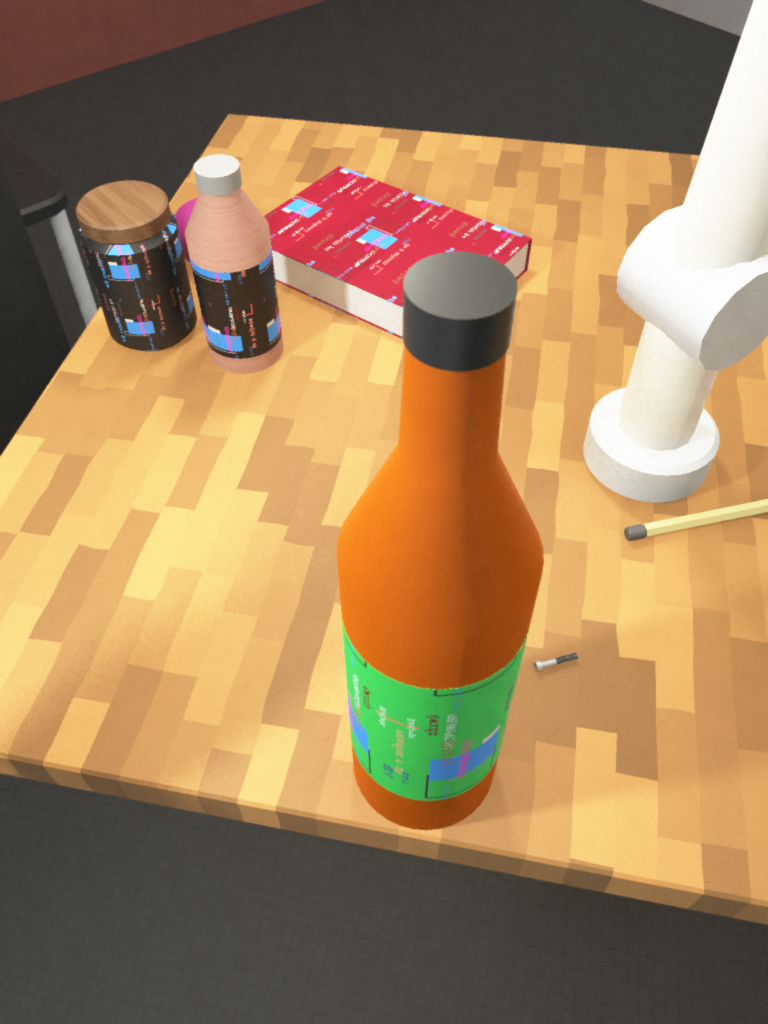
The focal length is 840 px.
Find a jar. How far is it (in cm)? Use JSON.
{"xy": [137, 264], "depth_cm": 60.4}
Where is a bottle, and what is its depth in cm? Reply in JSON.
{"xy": [439, 560], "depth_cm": 27.1}
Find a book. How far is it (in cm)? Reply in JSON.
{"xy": [374, 243], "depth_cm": 71.0}
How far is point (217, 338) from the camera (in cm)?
63.1
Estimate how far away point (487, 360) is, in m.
0.22
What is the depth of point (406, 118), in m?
2.50
